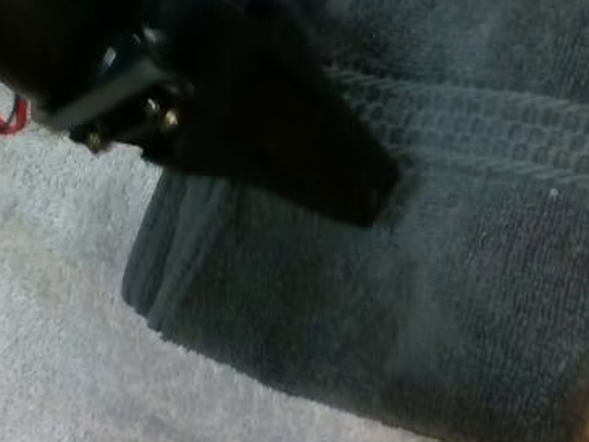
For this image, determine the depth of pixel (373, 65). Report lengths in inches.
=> 13.1
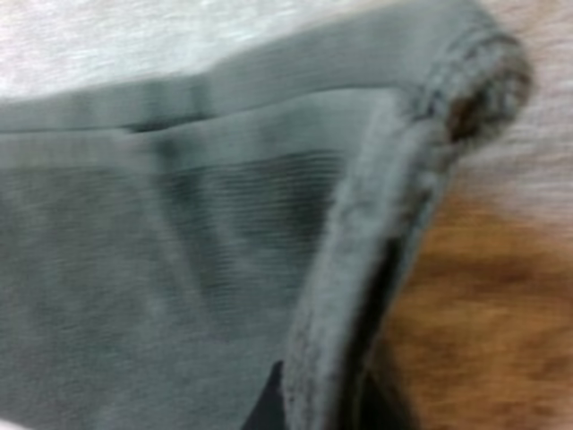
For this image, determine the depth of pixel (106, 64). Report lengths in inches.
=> 7.9
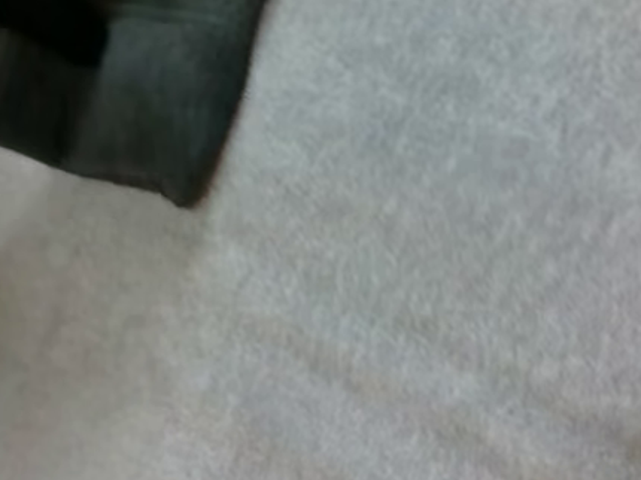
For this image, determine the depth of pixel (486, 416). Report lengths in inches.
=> 13.1
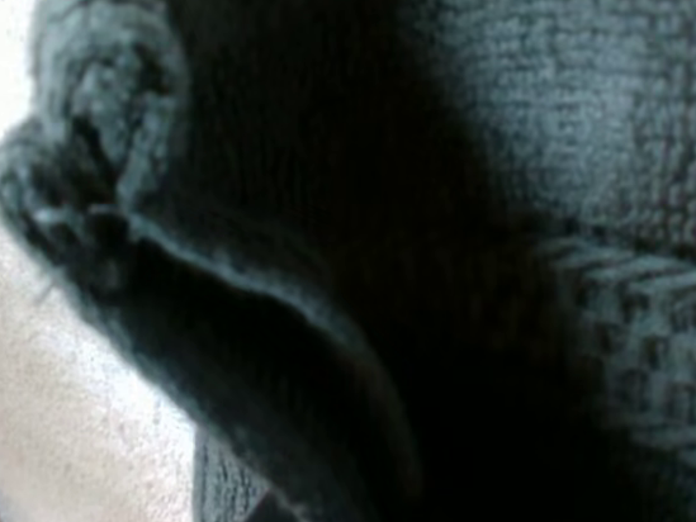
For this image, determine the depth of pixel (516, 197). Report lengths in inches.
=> 4.6
